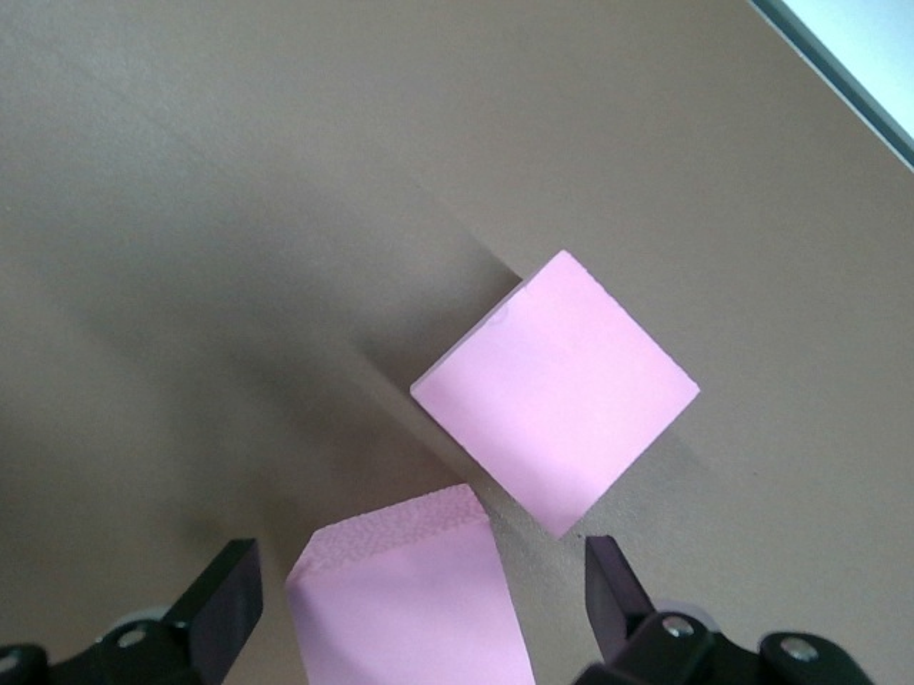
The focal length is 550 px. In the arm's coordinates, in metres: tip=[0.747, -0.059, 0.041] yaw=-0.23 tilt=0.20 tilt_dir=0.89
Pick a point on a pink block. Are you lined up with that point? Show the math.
Pink block: at (407, 607)
Going straight down, the gripper lands at: (424, 545)
Gap right in the picture ≈ -0.005 m
Gap up in the picture ≈ -0.011 m
Picture right, in the arm's axes = (cos(yaw), sin(yaw)) = (cos(-0.23), sin(-0.23)) = (0.974, -0.228)
Picture up, in the arm's axes = (-sin(yaw), cos(yaw)) = (0.228, 0.974)
Move = gap right × picture right + gap up × picture up = -0.005 × (0.974, -0.228) + (-0.011) × (0.228, 0.974) = (-0.007, -0.010) m
Goal = tip + move = (0.747, -0.059) + (-0.007, -0.010) = (0.740, -0.069) m
Distance to move = √((-0.007)² + (-0.010)²) = 0.012 m
Lined up (within 0.02 m)? 0.012 < 0.02, so yes
